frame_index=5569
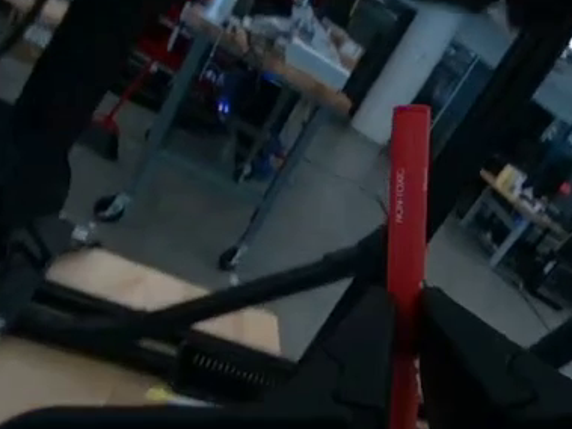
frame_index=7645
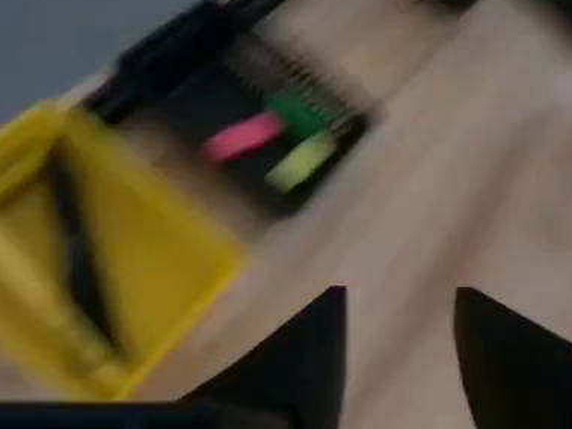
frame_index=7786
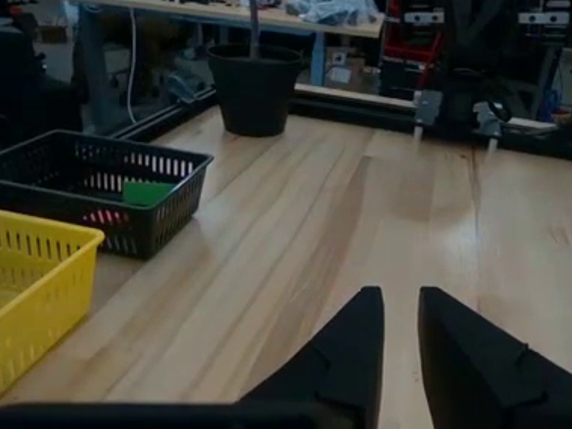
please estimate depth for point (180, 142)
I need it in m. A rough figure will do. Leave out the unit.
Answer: 0.6
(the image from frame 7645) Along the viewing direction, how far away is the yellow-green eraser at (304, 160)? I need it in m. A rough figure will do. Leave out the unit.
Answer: 0.4
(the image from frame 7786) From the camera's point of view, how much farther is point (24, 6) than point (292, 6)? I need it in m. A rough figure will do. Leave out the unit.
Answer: 0.4
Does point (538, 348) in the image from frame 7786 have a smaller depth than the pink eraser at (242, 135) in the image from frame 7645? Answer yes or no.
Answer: yes
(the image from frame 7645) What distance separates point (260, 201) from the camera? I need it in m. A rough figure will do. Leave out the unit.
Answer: 0.4
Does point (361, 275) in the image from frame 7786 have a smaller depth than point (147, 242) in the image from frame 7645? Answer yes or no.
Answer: no
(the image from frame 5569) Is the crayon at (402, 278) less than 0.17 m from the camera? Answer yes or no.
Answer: yes
